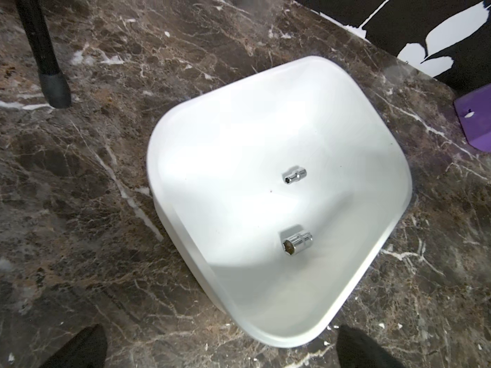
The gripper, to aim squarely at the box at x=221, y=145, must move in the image up.
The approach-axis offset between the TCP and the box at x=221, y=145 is 7 inches.
